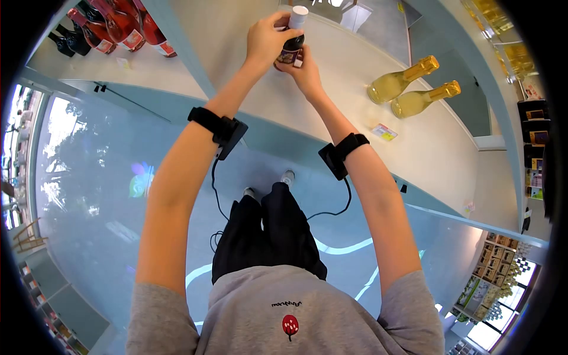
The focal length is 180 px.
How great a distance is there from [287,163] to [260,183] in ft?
0.83

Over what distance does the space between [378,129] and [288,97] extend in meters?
0.24

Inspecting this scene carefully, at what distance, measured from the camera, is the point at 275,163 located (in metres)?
1.33

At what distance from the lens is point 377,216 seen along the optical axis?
0.24 m

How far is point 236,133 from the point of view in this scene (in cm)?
27.4

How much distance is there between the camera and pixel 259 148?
1.29 metres

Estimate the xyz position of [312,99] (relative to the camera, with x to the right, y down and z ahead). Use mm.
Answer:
(60, -142, 305)

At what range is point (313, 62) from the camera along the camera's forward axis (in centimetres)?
29.8

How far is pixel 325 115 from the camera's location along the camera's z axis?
0.30m

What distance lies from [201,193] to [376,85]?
1.36 metres

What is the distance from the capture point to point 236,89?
0.21 m

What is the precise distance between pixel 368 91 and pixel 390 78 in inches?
3.37

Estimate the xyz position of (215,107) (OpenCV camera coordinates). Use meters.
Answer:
(-0.078, -0.087, 0.202)

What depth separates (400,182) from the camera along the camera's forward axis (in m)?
0.54

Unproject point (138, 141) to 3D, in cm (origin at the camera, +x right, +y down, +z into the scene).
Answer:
(-72.1, -18.7, 71.5)

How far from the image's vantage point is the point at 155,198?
0.18 metres
